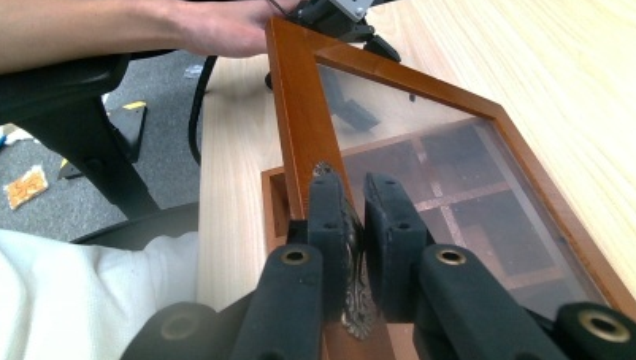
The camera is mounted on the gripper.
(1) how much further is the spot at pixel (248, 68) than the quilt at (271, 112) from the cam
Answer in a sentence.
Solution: This photo doesn't show any quilt.
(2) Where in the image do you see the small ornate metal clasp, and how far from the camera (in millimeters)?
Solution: (354, 313), 94 mm
